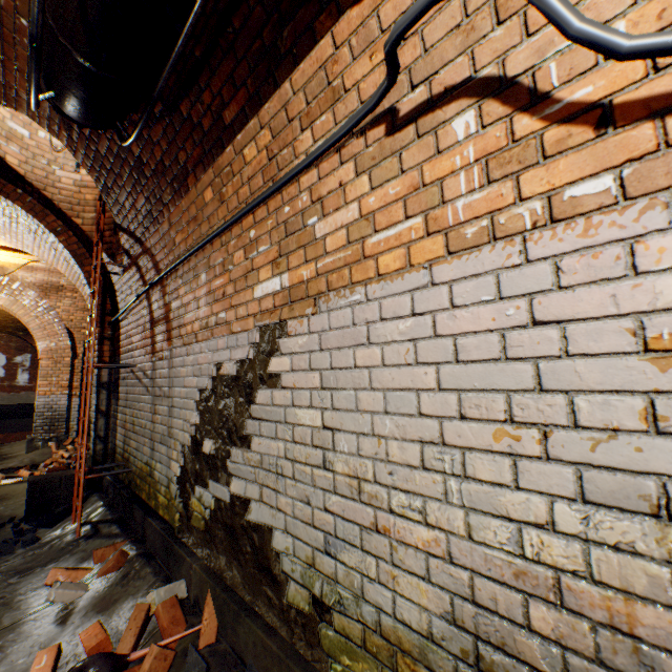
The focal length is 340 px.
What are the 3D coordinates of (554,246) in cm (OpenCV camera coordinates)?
(61, -25, 93)

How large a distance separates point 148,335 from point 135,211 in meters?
1.34

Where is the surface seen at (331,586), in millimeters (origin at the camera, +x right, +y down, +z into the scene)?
(-21, 1095, 1470)

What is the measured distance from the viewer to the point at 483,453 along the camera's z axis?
1.04 metres

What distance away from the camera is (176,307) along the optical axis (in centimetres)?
318

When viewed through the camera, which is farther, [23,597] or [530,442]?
[23,597]

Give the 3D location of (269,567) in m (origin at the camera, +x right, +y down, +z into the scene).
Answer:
(-0.36, 1.26, 1.83)

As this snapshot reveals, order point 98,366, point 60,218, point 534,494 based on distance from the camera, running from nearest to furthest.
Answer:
1. point 534,494
2. point 98,366
3. point 60,218

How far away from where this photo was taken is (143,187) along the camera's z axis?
318 centimetres

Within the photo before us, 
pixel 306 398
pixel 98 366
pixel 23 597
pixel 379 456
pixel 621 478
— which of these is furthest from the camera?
pixel 98 366

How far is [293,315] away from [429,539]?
1.16 meters

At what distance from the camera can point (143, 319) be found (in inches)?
159

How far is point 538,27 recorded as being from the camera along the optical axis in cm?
96

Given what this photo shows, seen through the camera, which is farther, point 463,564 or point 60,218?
point 60,218

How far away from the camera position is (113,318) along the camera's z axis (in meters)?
4.90

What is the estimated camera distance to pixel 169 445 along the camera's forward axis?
10.4 ft

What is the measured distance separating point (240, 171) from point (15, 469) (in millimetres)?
9580

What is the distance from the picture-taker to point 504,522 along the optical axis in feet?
3.24

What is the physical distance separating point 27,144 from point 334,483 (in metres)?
5.91

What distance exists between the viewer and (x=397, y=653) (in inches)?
48.1

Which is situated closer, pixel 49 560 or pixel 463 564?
pixel 463 564

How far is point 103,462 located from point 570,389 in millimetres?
6030

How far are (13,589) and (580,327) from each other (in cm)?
467
